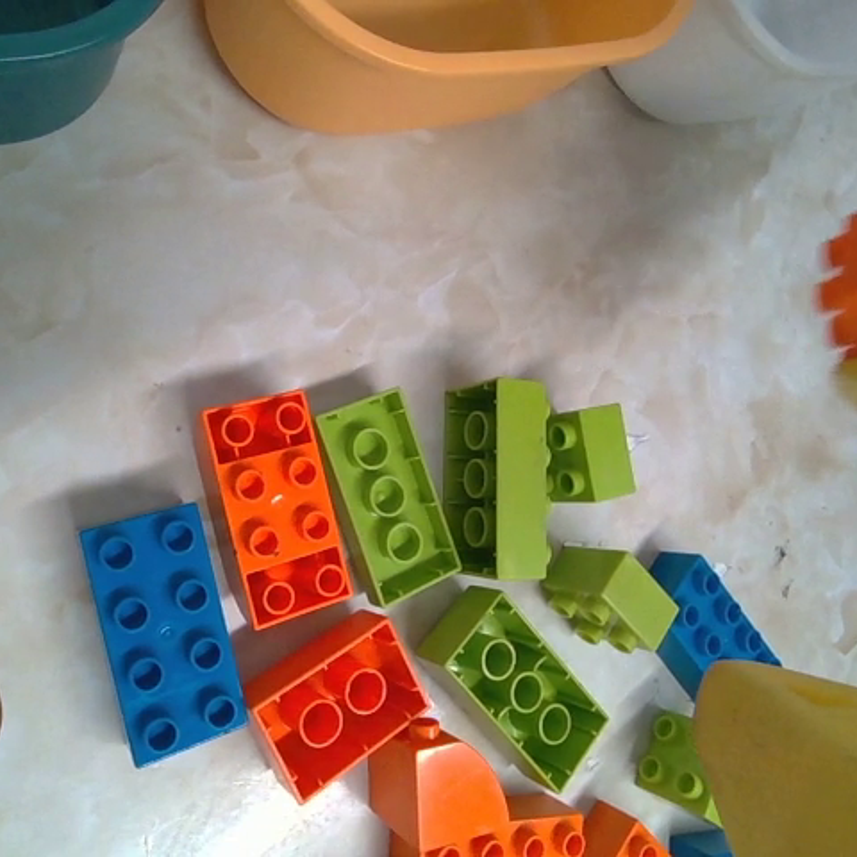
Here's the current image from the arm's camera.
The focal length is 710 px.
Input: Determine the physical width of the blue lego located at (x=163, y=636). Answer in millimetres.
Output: 31 millimetres.
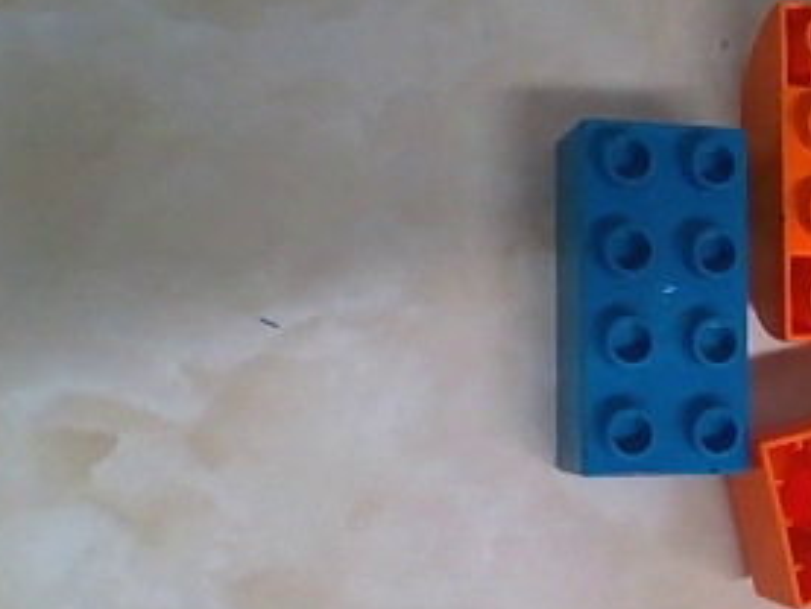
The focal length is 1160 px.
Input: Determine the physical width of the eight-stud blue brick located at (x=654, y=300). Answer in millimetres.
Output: 35 millimetres.
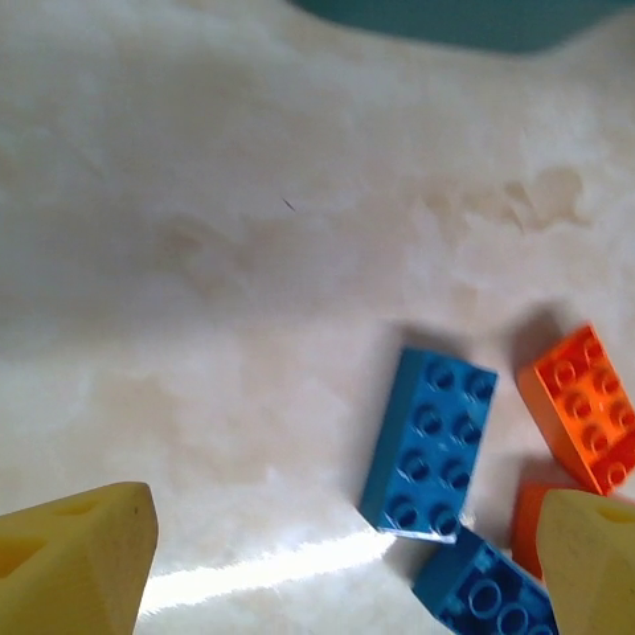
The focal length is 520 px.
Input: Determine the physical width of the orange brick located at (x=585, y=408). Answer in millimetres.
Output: 36 millimetres.
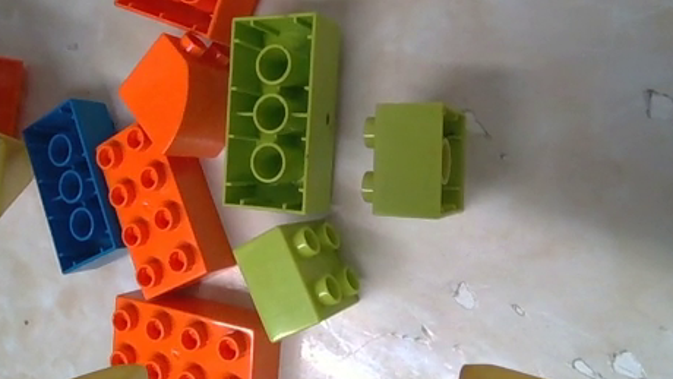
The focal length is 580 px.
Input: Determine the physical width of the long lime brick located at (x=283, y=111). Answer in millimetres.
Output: 36 millimetres.
